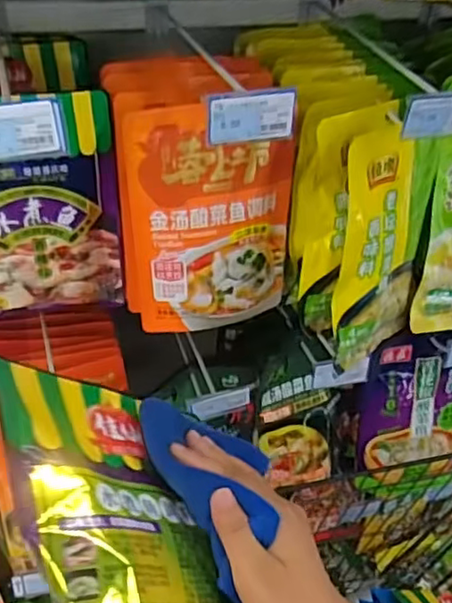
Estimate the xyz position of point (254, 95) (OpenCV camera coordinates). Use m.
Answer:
(0.024, -0.169, 0.578)

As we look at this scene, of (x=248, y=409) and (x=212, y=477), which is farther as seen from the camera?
(x=248, y=409)

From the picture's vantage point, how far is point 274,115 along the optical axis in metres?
0.59

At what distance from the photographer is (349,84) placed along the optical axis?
30.63 inches

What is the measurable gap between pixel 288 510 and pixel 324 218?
0.45 meters

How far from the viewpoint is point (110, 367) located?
2.956 feet

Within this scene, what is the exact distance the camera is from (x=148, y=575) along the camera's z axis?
0.31 meters

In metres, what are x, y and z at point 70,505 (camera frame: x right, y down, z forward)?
(-0.079, 0.104, 0.307)

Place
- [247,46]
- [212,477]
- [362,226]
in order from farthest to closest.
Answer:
[247,46]
[362,226]
[212,477]

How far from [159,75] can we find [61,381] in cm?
44.5

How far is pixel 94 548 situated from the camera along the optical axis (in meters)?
0.30

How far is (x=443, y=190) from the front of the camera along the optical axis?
81.5cm

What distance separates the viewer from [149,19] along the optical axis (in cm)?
86.0

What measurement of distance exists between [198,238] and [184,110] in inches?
5.19

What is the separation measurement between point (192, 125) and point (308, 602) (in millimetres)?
485

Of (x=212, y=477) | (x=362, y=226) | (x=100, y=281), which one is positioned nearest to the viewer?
(x=212, y=477)

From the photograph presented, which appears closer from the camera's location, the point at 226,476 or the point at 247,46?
the point at 226,476

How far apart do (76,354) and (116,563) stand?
1.996ft

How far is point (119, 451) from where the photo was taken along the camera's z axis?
1.219 feet

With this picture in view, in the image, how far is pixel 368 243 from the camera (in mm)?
715

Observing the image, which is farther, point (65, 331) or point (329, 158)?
point (65, 331)

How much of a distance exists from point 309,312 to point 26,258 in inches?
13.90

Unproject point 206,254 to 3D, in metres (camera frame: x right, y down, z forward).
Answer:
(-0.023, -0.049, 0.744)
